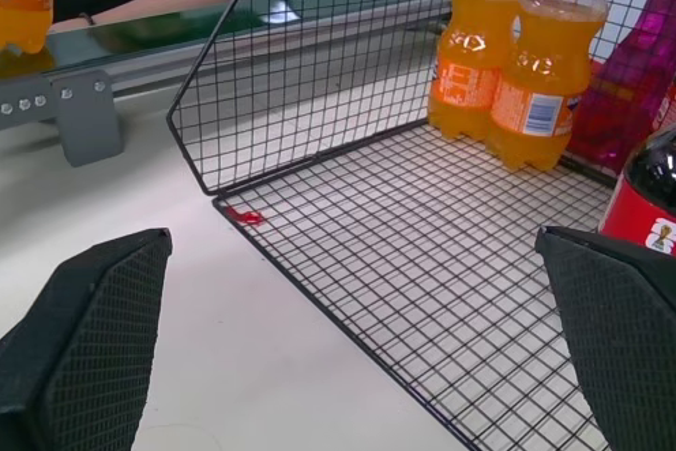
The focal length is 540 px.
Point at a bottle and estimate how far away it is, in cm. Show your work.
Pixel: (545, 75)
Edges: (517, 44), (589, 64)
Span in the image = sqrt((589 - 517)^2 + (64 - 44)^2) = 75 px
Physical span: about 5.2 cm
Distance = focal length * physical span / span in the image = 540 * 5.2 / 75 = 37.4 cm
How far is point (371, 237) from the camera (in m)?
0.349
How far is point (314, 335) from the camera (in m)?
0.280
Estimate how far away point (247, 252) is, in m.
0.332
